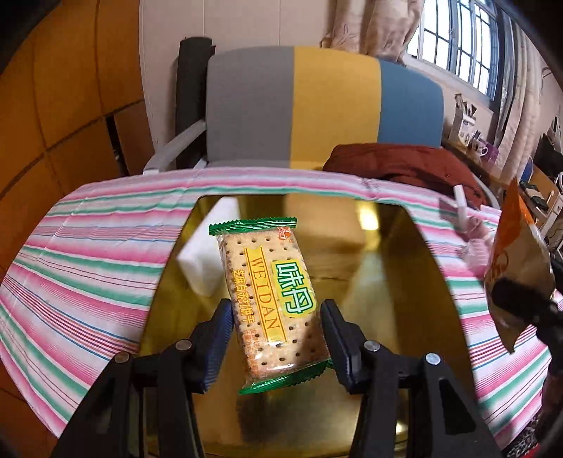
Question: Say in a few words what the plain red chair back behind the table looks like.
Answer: Not red; it's grey, yellow and blue

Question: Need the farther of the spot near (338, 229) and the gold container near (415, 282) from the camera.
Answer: the gold container

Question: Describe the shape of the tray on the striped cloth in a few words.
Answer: Rectangular with rounded corners

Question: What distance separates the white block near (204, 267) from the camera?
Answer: 19 centimetres

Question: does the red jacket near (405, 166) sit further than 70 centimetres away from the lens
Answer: no

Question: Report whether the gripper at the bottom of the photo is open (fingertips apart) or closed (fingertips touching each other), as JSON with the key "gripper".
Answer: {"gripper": "open"}

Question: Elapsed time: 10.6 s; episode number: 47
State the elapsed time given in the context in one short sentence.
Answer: The elapsed time is 10.6 s.

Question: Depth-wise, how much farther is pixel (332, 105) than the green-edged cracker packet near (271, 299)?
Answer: 62 centimetres

